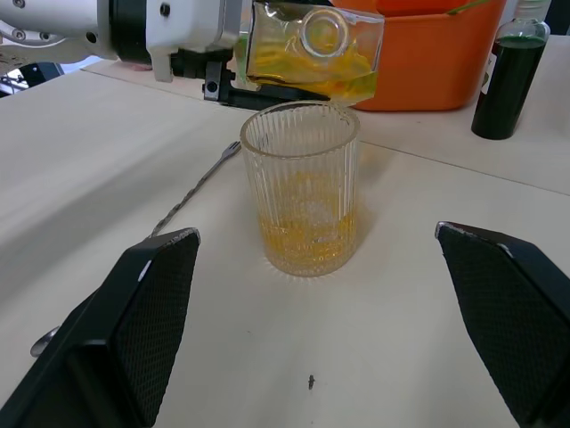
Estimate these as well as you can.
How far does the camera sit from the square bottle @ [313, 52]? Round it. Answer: approx. 0.21 m
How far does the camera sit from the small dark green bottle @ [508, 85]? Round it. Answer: approx. 0.30 m
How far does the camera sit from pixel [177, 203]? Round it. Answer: approx. 0.31 m
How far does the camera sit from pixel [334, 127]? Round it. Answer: approx. 0.21 m
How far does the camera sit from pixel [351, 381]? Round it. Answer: approx. 0.18 m
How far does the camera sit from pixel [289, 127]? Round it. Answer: approx. 0.22 m
